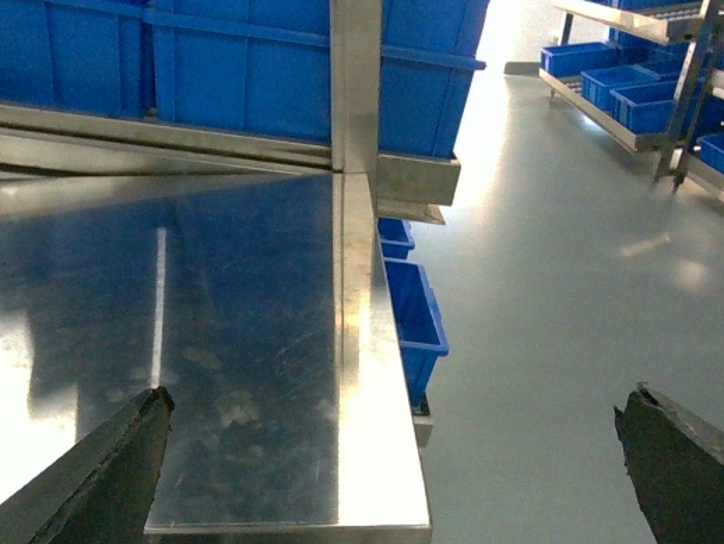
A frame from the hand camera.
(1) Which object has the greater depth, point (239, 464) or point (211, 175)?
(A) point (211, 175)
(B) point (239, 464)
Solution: (A)
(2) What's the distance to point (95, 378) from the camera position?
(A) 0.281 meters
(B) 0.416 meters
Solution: (B)
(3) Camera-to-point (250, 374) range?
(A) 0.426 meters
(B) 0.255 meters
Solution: (A)
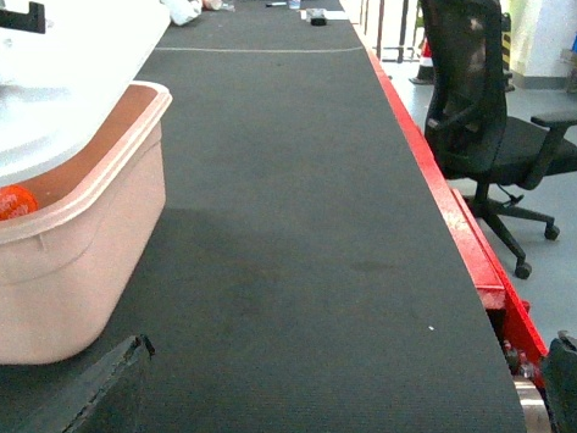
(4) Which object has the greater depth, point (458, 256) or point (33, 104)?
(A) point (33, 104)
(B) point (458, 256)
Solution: (B)
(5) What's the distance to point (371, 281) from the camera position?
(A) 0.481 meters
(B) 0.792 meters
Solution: (A)
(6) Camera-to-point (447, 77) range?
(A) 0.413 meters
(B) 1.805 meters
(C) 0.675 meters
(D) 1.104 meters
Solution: (B)
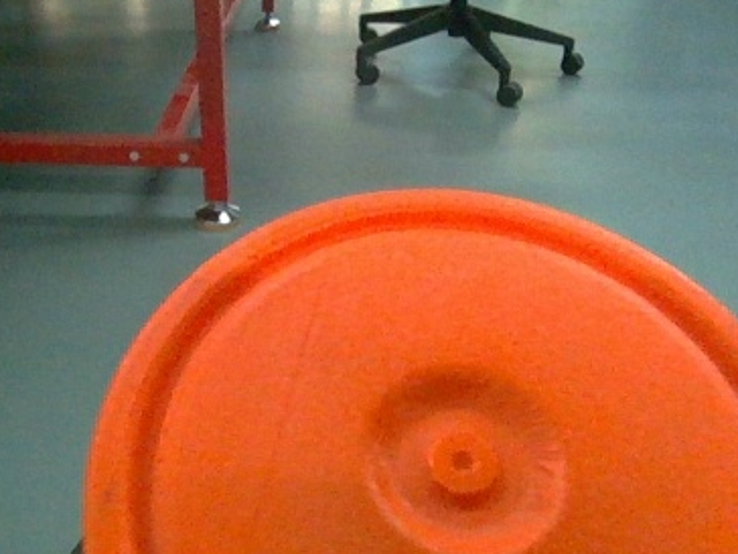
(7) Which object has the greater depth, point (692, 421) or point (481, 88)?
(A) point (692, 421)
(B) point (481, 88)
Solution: (B)
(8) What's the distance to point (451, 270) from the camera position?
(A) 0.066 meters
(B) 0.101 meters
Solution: (A)
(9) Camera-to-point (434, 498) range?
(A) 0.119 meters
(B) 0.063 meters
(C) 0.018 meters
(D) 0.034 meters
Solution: (B)
